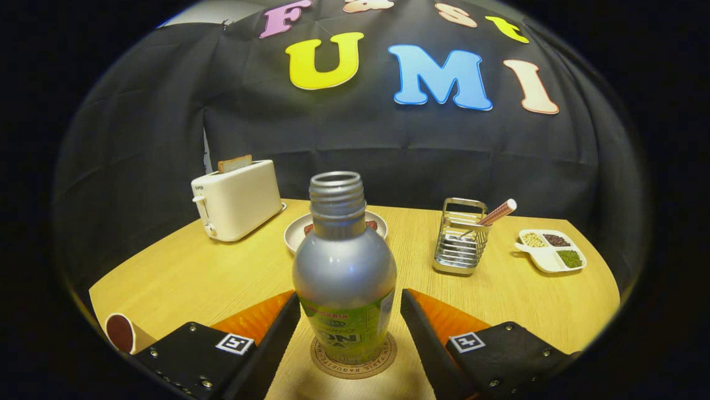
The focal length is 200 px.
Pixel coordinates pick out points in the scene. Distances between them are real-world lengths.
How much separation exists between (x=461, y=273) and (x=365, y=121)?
54.7 centimetres

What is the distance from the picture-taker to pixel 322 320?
3.86 inches

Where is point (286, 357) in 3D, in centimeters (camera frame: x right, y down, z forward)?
(-7.1, 18.2, 14.0)

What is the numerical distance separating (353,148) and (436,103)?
0.308 metres

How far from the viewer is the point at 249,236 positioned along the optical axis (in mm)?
434

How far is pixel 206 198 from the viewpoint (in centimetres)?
34.9

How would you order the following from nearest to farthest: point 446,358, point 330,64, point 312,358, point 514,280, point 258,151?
point 446,358, point 312,358, point 514,280, point 330,64, point 258,151

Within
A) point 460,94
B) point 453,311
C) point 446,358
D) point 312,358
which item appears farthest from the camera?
point 460,94

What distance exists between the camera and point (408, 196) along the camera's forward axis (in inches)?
24.53

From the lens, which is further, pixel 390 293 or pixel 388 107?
pixel 388 107

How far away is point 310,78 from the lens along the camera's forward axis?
0.611 metres

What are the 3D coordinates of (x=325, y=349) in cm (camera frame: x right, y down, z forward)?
(-2.5, 14.5, 12.9)

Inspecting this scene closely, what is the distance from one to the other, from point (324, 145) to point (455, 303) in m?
0.629

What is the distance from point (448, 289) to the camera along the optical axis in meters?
0.230

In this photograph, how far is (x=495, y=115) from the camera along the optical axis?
0.452 metres

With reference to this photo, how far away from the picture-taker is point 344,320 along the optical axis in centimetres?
9.3

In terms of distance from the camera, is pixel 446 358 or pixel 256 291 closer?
pixel 446 358

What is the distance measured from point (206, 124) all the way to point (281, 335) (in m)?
1.185

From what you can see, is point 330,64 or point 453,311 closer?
point 453,311

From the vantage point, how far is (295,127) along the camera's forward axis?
682 millimetres

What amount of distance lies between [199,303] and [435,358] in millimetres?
338

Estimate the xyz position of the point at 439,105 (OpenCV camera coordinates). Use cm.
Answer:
(24.6, -32.3, 50.8)

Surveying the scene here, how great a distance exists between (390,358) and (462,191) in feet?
1.818
